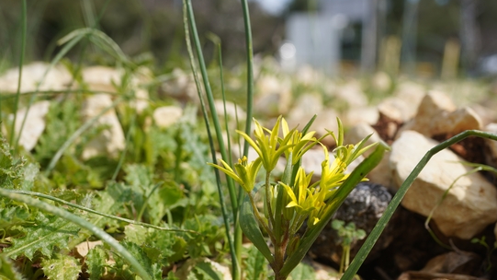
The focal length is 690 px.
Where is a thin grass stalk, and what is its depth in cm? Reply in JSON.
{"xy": [213, 157], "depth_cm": 25.7}
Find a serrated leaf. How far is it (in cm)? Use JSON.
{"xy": [44, 237], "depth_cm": 23.7}
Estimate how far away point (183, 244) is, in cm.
27.0
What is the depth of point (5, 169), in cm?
24.1
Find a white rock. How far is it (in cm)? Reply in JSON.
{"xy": [436, 180], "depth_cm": 29.7}
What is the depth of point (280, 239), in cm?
22.0
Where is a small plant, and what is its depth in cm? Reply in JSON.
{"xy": [289, 197], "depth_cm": 21.3}
